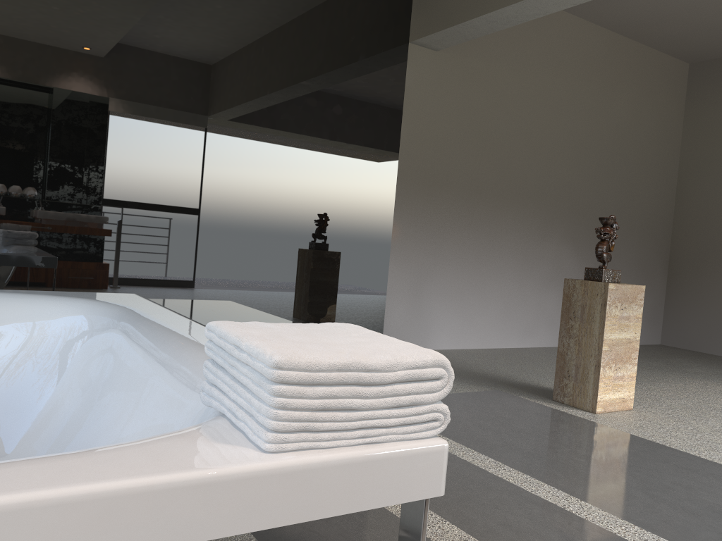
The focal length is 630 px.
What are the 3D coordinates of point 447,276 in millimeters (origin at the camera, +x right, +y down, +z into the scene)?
(693, 98, 5013)

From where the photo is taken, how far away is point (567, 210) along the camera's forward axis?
226 inches

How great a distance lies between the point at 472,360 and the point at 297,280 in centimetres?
144

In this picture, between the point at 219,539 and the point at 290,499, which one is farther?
the point at 219,539

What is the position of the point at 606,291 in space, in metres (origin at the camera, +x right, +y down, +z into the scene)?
(1.29, 0.15, 3.29)

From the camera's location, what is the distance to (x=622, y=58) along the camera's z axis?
6.01 meters

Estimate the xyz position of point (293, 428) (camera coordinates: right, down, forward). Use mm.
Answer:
(-88, 215, 819)

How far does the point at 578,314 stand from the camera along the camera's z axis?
3433mm

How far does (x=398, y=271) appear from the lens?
4.75 meters

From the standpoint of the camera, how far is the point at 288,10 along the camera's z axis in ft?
13.5

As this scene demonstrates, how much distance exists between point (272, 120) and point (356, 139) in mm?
656

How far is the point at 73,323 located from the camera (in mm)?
2146

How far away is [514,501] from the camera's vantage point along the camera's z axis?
202 cm

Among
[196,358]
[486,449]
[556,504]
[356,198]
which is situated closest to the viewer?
[196,358]

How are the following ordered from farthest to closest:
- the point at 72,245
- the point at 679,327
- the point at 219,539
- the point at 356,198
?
1. the point at 679,327
2. the point at 356,198
3. the point at 72,245
4. the point at 219,539

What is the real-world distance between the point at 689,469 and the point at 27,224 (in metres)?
3.40

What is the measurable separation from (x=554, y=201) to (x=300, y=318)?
8.87 feet

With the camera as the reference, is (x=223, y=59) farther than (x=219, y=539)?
Yes

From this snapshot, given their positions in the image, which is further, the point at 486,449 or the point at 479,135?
the point at 479,135

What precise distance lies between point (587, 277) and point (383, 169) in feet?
5.74

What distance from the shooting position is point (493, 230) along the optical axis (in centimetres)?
525

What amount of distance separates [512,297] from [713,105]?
312 cm

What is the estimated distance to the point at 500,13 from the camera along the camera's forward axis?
12.9 ft
